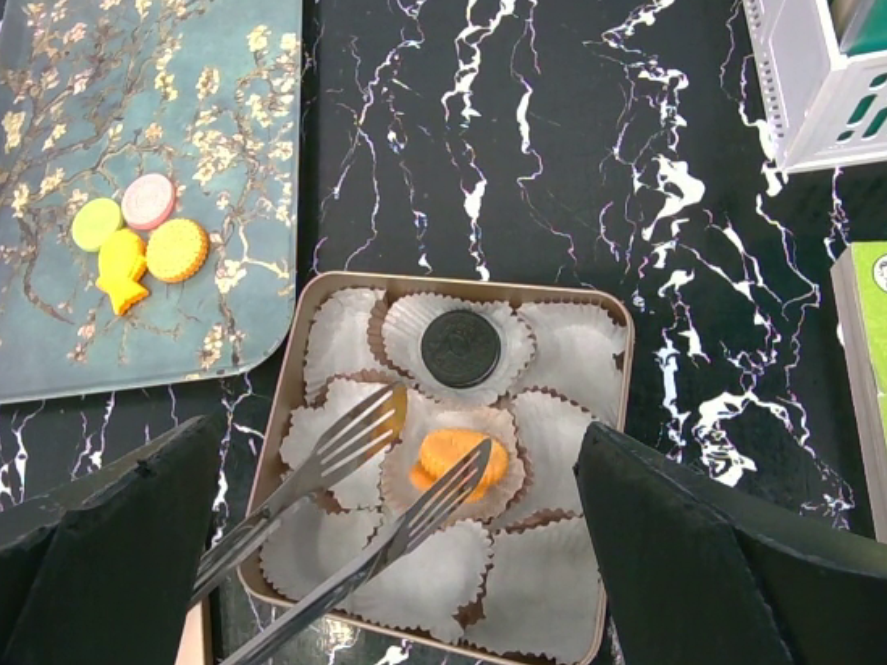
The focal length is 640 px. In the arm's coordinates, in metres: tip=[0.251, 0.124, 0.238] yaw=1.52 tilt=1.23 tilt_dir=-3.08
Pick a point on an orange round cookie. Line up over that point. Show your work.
Orange round cookie: pixel (178, 244)
Where the gripper would land: (513, 516)
Gap right in the image ≈ -0.224 m
Gap up in the image ≈ 0.197 m
Image right, in the arm's axes = (cos(yaw), sin(yaw)) = (cos(1.52), sin(1.52)) = (0.051, 0.999)
Image up, in the arm's axes = (-sin(yaw), cos(yaw)) = (-0.999, 0.051)
Move = gap right * image right + gap up * image up = -0.224 * (0.051, 0.999) + 0.197 * (-0.999, 0.051) = (-0.208, -0.214) m
New position = tip + move = (0.251, 0.124) + (-0.208, -0.214) = (0.043, -0.090) m
Length of the move = sqrt((-0.208)^2 + (-0.214)^2) = 0.298 m
Lined up to begin with (within 0.02 m)? 0.298 >= 0.02, so no
